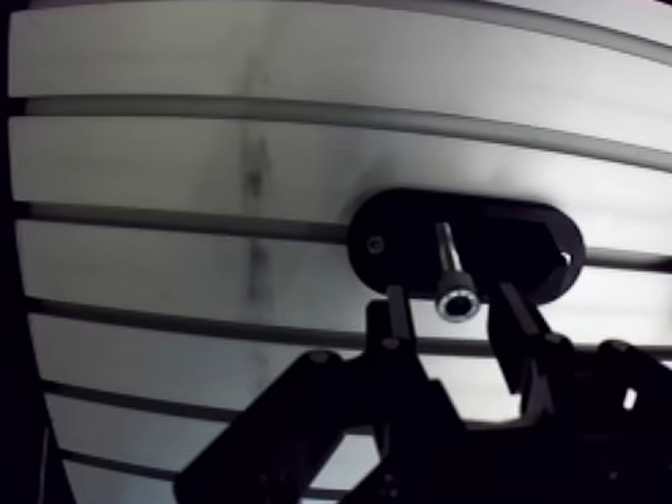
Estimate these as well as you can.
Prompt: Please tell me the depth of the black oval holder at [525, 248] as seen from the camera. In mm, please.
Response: It's 208 millimetres away.

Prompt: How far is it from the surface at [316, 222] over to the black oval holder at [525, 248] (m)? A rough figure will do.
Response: That's roughly 0.09 metres.

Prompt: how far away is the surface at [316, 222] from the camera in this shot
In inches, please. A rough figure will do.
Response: 9 inches.

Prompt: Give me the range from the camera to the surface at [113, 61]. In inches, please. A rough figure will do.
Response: Approximately 8 inches.

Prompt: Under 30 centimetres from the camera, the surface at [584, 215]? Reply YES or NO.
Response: YES.

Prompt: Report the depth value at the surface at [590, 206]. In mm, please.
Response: That's 215 millimetres.

